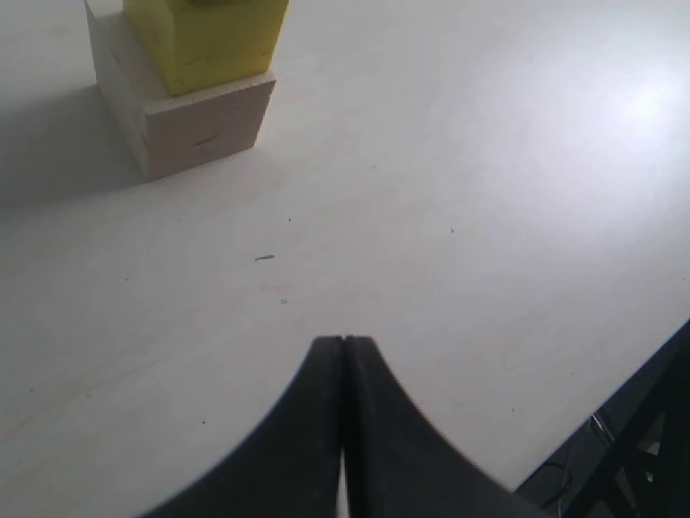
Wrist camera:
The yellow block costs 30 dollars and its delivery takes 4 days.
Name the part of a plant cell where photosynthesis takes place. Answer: The chloroplast
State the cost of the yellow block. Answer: The yellow block costs 30 dollars.
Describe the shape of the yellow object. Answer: It is blocky, with flat sides and straight edges.
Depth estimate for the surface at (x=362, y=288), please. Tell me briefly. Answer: It's roughly 376 millimeters from the lens.
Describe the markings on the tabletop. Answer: The tabletop has small dark specks and faint scuff marks.
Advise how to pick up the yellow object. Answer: Grip it gently by opposite sides.
